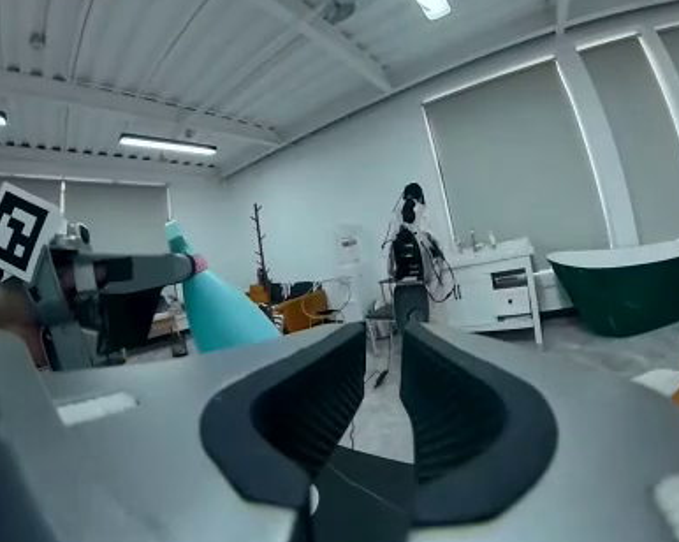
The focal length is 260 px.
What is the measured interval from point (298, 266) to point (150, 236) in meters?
2.553

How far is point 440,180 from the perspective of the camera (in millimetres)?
2460

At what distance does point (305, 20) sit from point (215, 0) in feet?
2.125

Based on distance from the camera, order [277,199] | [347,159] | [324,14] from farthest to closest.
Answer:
[277,199] → [347,159] → [324,14]

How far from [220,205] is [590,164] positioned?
5361mm

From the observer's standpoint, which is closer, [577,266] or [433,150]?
[577,266]

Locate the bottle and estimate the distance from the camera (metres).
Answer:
[226, 314], 0.217 metres

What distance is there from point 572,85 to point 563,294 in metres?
1.956

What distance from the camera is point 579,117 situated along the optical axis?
1.510 meters

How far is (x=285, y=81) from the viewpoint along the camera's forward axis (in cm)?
223.1

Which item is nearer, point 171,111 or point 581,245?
point 581,245

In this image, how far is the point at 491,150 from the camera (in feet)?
6.960

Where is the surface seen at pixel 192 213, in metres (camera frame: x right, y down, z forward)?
(-2.536, -0.855, 4.314)

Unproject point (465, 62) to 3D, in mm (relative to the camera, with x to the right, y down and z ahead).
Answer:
(1277, -2107, 1970)

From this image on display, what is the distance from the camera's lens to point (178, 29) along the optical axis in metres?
1.299

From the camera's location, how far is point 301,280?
3867mm

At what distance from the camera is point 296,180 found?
3614 millimetres

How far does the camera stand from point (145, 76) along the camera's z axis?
1.719 m
